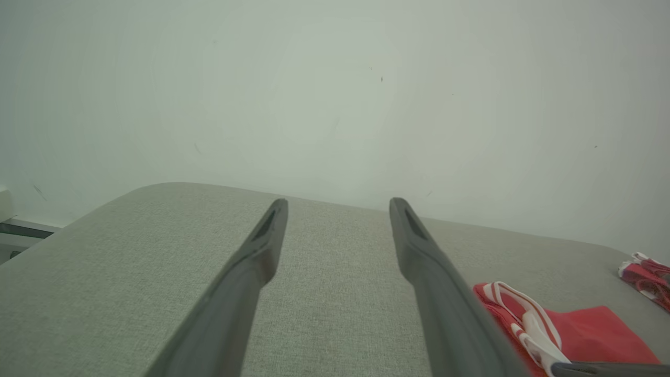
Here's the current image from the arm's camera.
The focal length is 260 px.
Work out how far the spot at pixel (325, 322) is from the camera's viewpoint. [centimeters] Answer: around 23.0 cm
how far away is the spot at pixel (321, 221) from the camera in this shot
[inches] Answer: around 15.4 in
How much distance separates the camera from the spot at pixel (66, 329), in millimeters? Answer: around 189 mm
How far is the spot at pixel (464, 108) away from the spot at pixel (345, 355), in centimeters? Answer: around 55.4 cm
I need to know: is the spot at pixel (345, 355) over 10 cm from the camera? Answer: yes
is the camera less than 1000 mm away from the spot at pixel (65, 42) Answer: yes
